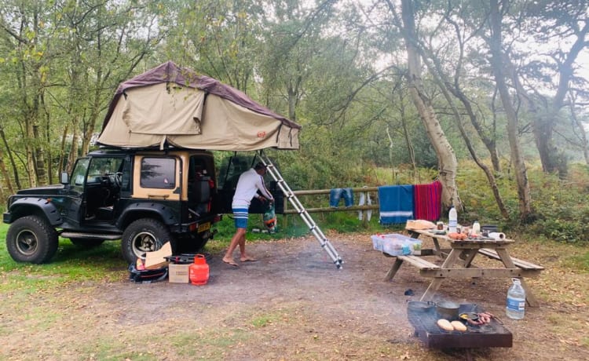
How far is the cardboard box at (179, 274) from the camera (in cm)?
560.5
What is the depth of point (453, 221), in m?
5.113
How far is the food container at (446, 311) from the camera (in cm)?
348.4
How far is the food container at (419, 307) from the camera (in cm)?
372.3
